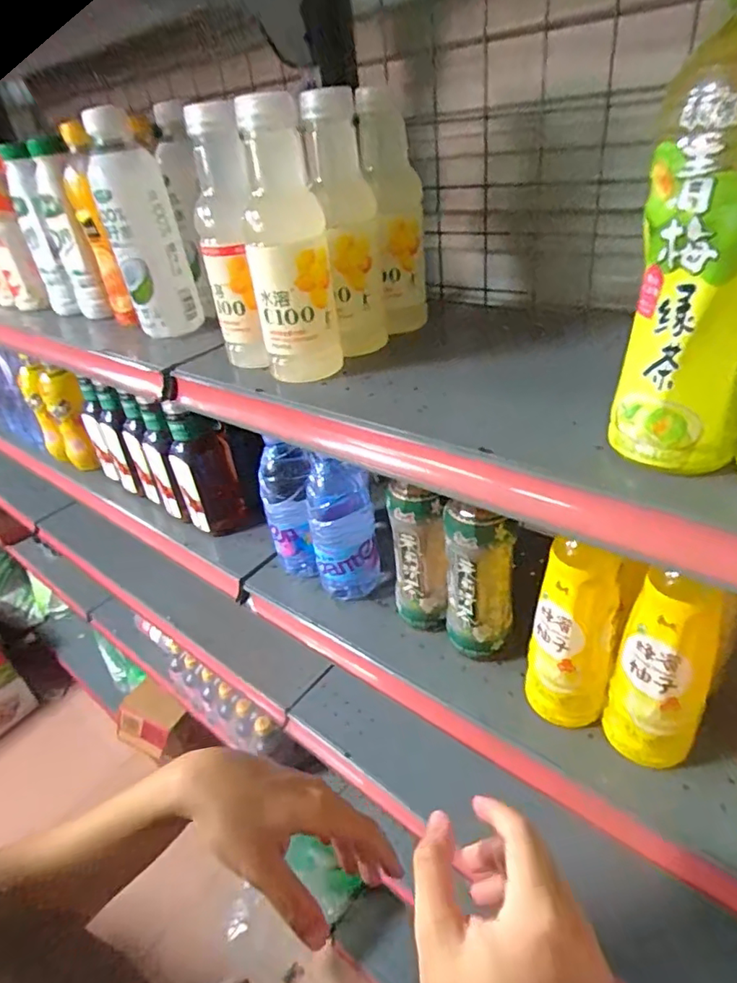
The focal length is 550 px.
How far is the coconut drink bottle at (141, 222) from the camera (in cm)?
58.3
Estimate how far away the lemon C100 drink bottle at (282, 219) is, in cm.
44.0
